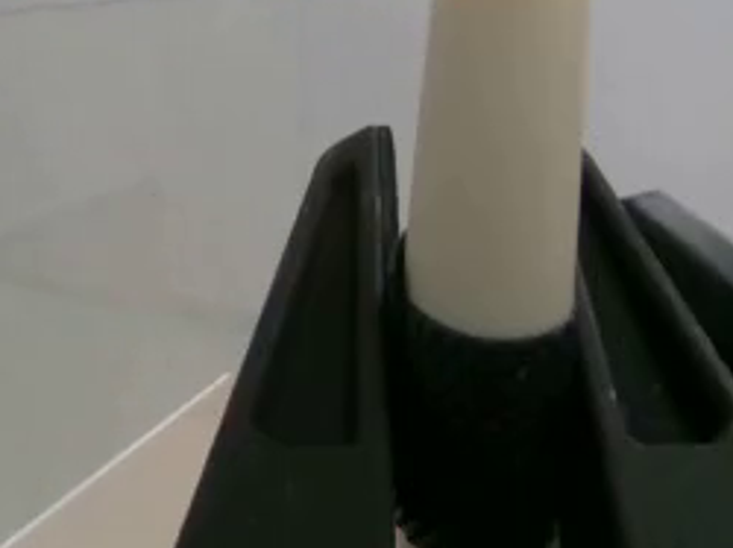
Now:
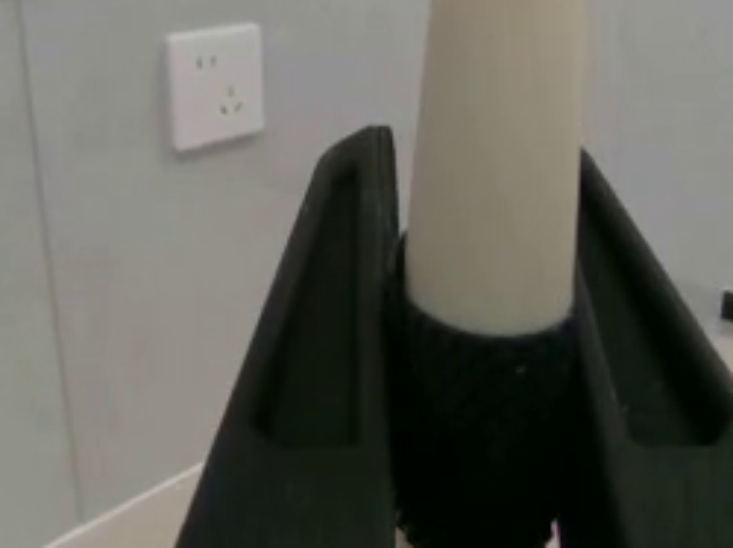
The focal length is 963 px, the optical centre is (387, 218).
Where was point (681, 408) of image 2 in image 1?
on the gripper
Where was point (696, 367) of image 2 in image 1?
on the gripper
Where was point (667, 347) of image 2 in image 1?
on the gripper
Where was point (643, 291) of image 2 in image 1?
on the gripper
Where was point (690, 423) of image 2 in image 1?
on the gripper
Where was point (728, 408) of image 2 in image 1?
on the gripper
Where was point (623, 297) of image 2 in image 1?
on the gripper
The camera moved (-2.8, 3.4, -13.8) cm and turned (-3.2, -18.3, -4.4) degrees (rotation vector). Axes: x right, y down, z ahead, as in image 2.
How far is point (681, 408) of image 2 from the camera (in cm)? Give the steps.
In image 1: it moves with the camera, so can't triangulate
Depth ≈ 8.1 cm
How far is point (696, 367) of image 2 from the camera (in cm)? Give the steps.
In image 1: it moves with the camera, so can't triangulate
Depth ≈ 8.2 cm
